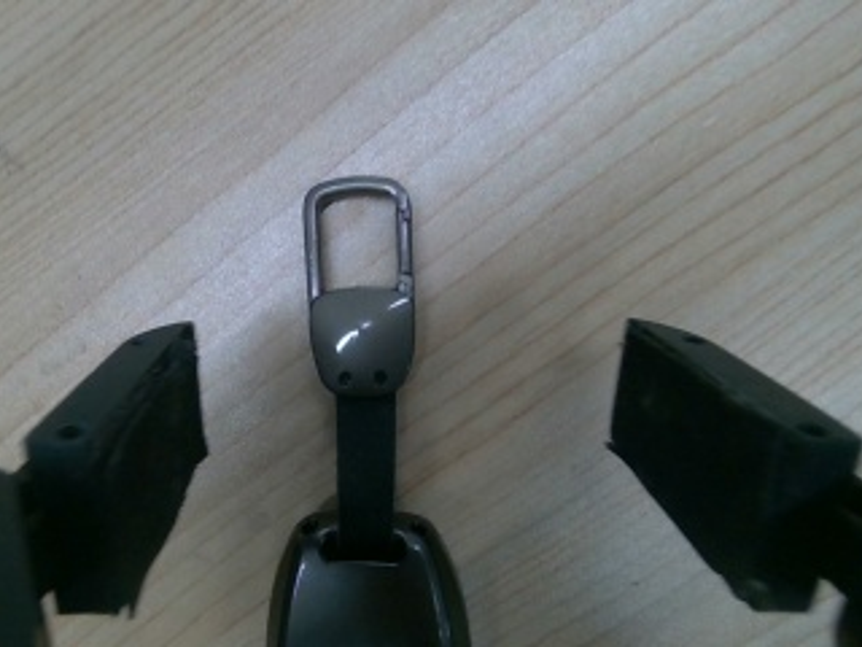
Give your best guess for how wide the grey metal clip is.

21 mm.

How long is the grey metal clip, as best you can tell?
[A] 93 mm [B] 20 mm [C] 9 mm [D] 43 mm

D

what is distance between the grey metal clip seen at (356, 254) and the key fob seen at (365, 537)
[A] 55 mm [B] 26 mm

A

